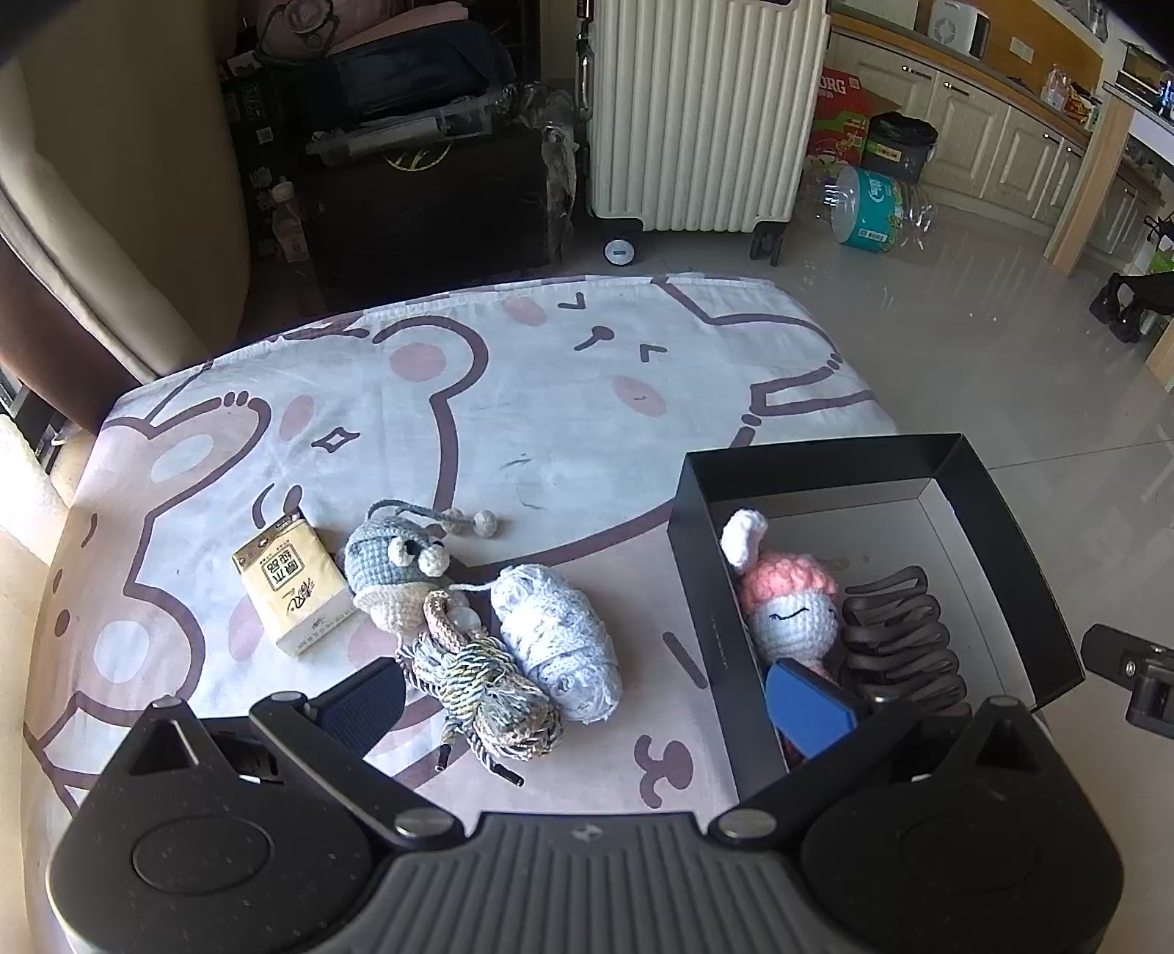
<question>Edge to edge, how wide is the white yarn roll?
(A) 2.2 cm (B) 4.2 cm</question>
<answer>(B)</answer>
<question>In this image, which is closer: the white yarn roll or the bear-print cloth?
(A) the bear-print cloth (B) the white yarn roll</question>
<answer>(B)</answer>
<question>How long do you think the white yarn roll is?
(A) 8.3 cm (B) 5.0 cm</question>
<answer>(A)</answer>
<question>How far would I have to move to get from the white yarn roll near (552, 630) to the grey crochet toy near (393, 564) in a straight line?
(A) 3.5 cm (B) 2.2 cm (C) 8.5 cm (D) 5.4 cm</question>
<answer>(C)</answer>
